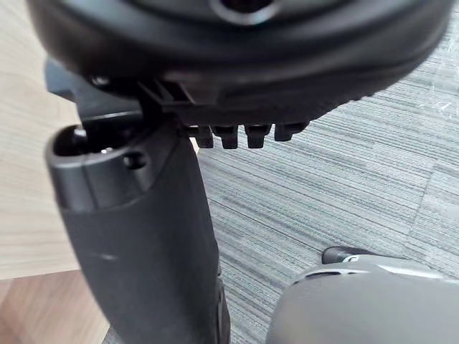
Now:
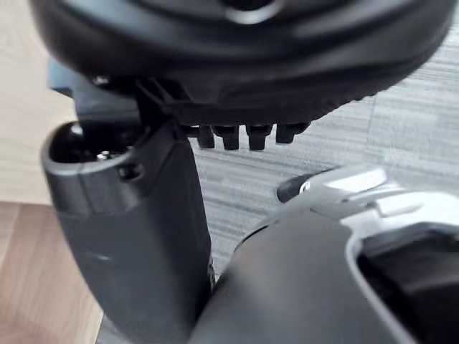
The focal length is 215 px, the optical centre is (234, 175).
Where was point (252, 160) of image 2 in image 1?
[276, 224]
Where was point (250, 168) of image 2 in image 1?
[273, 232]
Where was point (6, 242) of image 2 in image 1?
hidden
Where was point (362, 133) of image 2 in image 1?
[405, 223]
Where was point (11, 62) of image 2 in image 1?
[44, 132]
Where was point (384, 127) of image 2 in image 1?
[431, 222]
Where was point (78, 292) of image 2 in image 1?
[80, 323]
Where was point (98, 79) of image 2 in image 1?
on the gripper
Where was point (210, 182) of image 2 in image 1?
[228, 237]
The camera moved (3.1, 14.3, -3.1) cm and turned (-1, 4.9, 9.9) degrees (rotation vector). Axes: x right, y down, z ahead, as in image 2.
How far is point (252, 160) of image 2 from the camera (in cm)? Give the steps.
In image 1: (276, 224)
Lens distortion: small
Corrected for the turn = (276, 224) rotated by (1, -4.9, -9.9) degrees = (264, 213)
Parallax in y = 213 - 160 = 53 px
Pixels from centre = 213 - 175 = 38 px
Depth = (focal length * move down - pixels from centre * move ahead) / parallax = (215 * 14.3 - 38 * (-3.1)) / 53 = (3074.5 - (-117.8)) / 53 = 3192.3 / 53 = 60.2 cm
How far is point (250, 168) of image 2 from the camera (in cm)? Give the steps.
In image 1: (273, 232)
Lens distortion: small
Corrected for the turn = (273, 232) rotated by (1, -4.9, -9.9) degrees = (263, 221)
Parallax in y = 221 - 168 = 53 px
Pixels from centre = 221 - 175 = 46 px
Depth = (focal length * move down - pixels from centre * move ahead) / parallax = (215 * 14.3 - 46 * (-3.1)) / 53 = (3074.5 - (-142.6)) / 53 = 3217.1 / 53 = 60.7 cm
